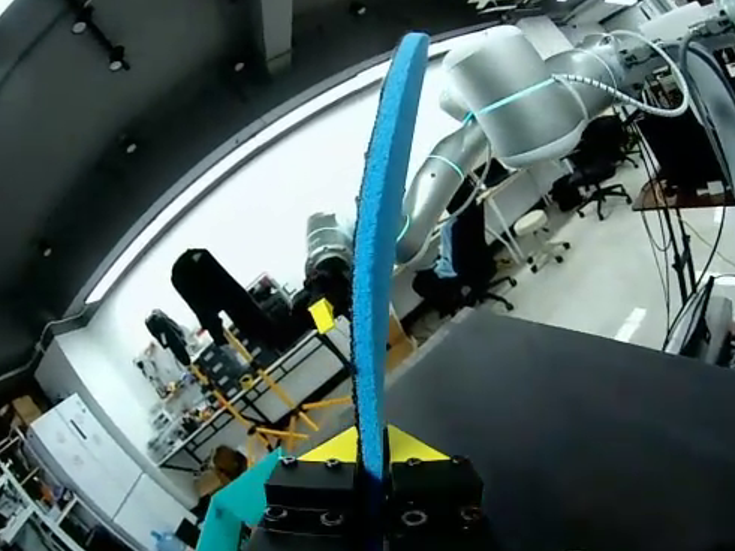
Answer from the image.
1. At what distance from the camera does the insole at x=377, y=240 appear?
approx. 7 cm
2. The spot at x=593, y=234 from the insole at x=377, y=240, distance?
approx. 306 cm
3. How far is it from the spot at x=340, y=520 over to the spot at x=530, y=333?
approx. 75 cm
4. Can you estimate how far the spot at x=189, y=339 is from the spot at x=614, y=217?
approx. 435 cm
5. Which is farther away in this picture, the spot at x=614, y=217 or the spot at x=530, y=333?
the spot at x=614, y=217
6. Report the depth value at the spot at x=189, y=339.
approx. 286 cm
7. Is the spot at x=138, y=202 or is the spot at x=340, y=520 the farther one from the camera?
the spot at x=138, y=202
